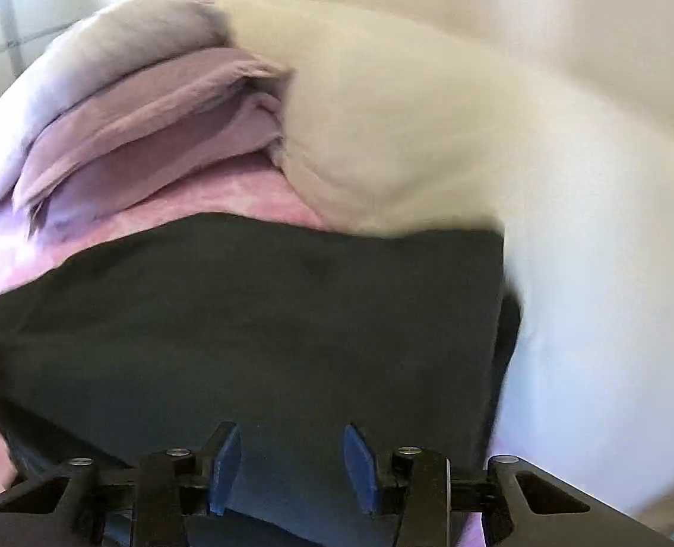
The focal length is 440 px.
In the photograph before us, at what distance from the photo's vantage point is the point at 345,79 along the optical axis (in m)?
0.515

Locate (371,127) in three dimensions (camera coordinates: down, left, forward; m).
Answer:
(-0.163, -0.040, 0.476)

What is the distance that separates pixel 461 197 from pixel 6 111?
0.674m

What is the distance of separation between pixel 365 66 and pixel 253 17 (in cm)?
28.2

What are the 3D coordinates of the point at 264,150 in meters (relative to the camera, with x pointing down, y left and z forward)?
(-0.206, 0.116, 0.707)

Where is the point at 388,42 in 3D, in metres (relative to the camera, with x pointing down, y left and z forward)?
(-0.275, -0.066, 0.472)

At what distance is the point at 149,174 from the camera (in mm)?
599

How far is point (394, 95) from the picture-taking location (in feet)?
1.475

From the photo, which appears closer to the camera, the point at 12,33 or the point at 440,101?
the point at 440,101

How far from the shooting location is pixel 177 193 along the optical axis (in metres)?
0.620

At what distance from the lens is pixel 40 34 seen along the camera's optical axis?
135.5cm

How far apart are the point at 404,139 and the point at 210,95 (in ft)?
1.024

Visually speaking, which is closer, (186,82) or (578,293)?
(578,293)

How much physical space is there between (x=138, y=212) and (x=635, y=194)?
0.591 metres

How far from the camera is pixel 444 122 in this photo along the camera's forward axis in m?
0.393

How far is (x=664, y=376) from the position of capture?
0.774ft

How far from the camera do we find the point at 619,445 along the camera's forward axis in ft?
0.849

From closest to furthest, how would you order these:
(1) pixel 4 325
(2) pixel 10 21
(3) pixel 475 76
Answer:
(1) pixel 4 325, (3) pixel 475 76, (2) pixel 10 21

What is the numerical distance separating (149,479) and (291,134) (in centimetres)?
61.2

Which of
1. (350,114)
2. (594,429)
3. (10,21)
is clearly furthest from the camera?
(10,21)

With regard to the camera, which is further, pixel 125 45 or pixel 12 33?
pixel 12 33

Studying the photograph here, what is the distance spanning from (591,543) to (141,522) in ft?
0.237

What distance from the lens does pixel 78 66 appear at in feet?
1.683
